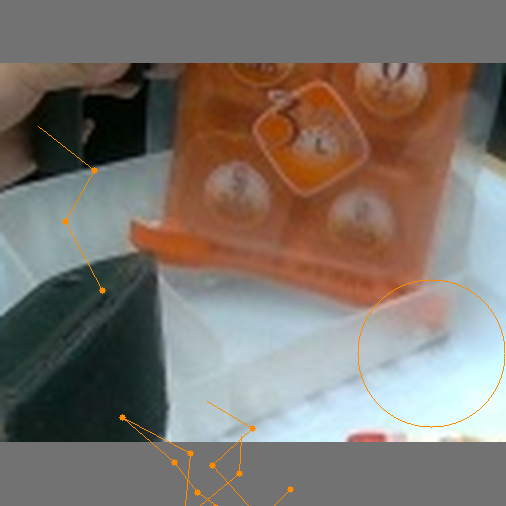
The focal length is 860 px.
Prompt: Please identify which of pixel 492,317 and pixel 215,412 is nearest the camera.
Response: Pixel 215,412

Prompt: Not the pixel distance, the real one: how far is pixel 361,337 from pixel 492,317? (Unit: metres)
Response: ~0.113 meters

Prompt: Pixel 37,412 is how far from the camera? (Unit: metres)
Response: ~0.073 meters

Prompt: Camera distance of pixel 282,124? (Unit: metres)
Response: ~0.460 meters

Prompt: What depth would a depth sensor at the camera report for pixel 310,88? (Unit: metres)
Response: ~0.451 meters

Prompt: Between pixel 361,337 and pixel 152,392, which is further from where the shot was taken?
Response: Pixel 361,337

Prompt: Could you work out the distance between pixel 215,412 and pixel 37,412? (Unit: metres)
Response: ~0.353 meters

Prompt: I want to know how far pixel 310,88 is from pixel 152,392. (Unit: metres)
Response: ~0.372 meters

